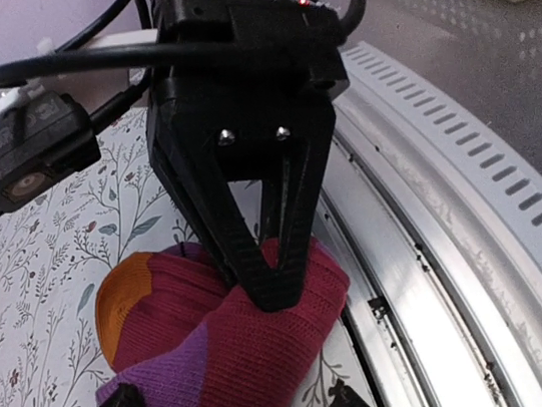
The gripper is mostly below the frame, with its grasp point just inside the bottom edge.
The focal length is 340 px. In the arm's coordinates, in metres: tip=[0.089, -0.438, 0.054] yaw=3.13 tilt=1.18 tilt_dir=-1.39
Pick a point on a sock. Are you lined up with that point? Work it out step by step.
Sock: pixel (218, 393)
Going straight down, the gripper lands at: (239, 405)
Offset right in the picture ≈ -0.005 m
Offset up in the picture ≈ 0.003 m
Picture right, in the arm's axes = (cos(yaw), sin(yaw)) = (cos(3.13), sin(3.13)) = (-1.000, 0.012)
Picture up, in the arm's axes = (-sin(yaw), cos(yaw)) = (-0.012, -1.000)
Move = offset right * picture right + offset up * picture up = -0.005 * (-1.000, 0.012) + 0.003 * (-0.012, -1.000) = (0.005, -0.003) m
Target = tip + move = (0.089, -0.438) + (0.005, -0.003) = (0.094, -0.441) m
Distance to move = sqrt(0.005^2 + (-0.003)^2) = 0.006 m
Lined up (within 0.02 m)? 0.006 < 0.02, so yes
